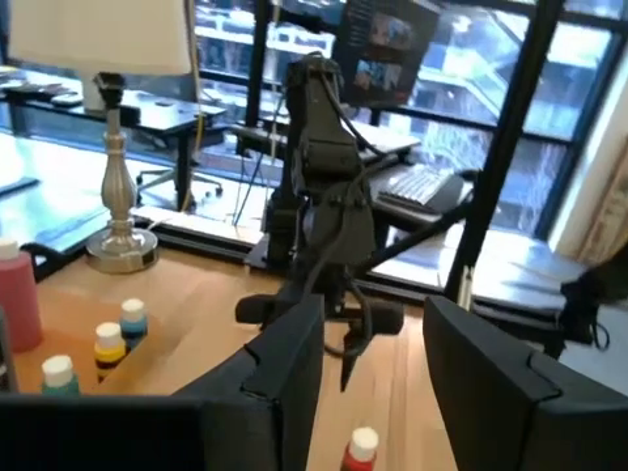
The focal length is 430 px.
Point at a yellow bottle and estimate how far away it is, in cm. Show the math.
Pixel: (110, 346)
Opposite edges: (109, 323), (109, 372)
Apparent size = 372 - 323 = 49 px
Actual size ≈ 6.2 cm
Distance from the camera = focal length · actual size / apparent size = 430 · 6.2 / 49 = 54.4 cm
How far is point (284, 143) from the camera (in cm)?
129.5
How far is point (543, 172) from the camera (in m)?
3.51
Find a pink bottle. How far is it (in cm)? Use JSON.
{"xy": [8, 266], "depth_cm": 52.6}
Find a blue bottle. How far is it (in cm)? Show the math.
Pixel: (134, 318)
Opposite edges: (130, 298), (136, 345)
Apparent size = √((136 - 130)² + (345 - 298)²) = 47 px
Actual size ≈ 6.2 cm
Distance from the camera = focal length · actual size / apparent size = 430 · 6.2 / 47 = 56.7 cm
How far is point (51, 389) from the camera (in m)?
0.44
